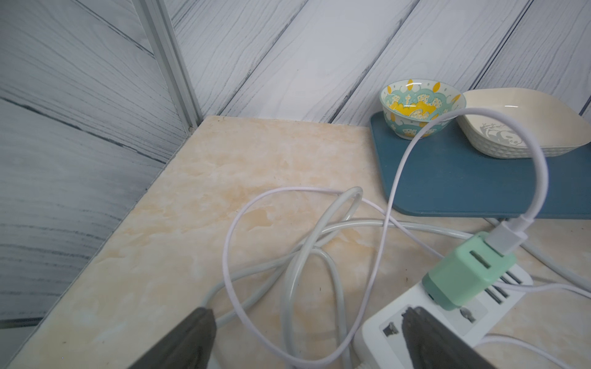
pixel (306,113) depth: 38.8 centimetres
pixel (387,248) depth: 22.0 centimetres
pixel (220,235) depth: 22.5 centimetres
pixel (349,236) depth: 22.7 centimetres
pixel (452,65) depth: 32.9 centimetres
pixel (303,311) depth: 17.9 centimetres
